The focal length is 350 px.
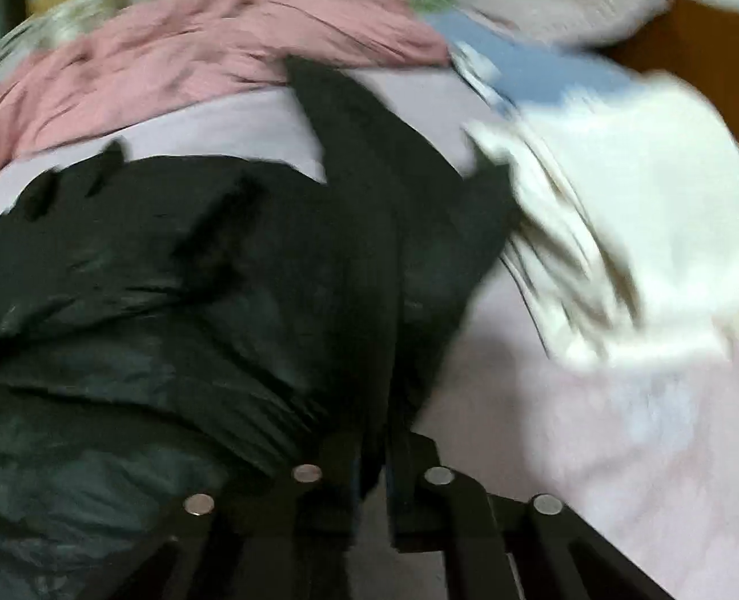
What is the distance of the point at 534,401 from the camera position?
15.4 centimetres

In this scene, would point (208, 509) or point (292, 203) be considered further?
point (292, 203)

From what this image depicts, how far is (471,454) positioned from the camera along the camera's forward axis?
0.138 m

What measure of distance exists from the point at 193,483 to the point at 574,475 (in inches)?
6.41

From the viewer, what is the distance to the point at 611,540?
10.2 cm

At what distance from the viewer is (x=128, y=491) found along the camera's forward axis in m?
0.102

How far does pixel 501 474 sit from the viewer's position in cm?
13.0

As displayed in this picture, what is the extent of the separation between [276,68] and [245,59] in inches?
1.96

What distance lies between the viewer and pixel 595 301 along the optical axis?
0.147 m

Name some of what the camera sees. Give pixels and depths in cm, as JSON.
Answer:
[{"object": "jacket", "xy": [149, 273], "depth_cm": 16.9}, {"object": "cream garment", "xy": [634, 216], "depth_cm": 14.3}]

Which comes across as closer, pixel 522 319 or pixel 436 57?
pixel 522 319

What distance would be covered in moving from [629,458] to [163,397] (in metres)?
0.226

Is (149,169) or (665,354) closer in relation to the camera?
(665,354)

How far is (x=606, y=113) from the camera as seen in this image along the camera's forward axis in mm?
203

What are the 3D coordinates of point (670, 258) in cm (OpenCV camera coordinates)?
(14.9, -2.3, 12.6)

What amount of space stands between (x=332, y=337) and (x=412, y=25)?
0.507m

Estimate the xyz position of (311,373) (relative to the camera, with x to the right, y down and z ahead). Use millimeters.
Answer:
(-24, 31, 145)

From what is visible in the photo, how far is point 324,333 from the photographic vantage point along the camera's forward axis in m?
0.154
